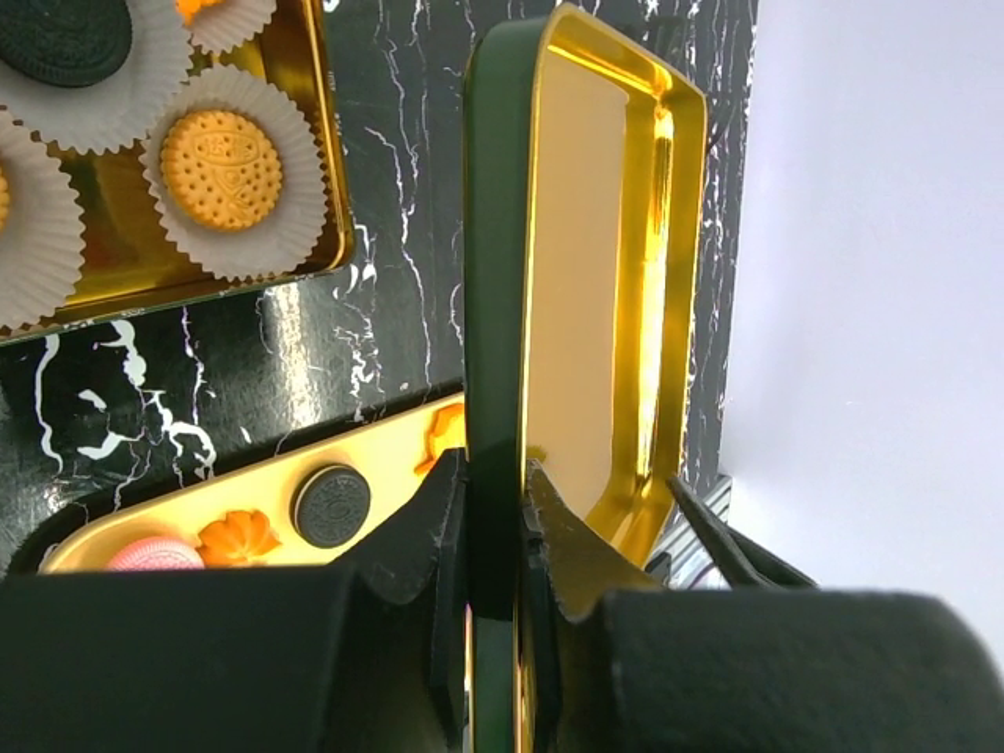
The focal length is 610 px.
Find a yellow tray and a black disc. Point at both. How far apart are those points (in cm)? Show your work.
Yellow tray: at (137, 273), depth ~ 24.6 cm
Black disc: at (333, 501), depth ~ 32.9 cm
Gap across the image ~ 12.2 cm
Depth gap = 32.9 - 24.6 = 8.3 cm
Total distance = sqrt(gap across the image**2 + depth gap**2) = sqrt(12.2**2 + 8.3**2) = 14.8 cm
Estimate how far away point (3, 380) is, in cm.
22.1
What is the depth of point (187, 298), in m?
0.238
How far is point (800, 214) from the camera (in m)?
0.739
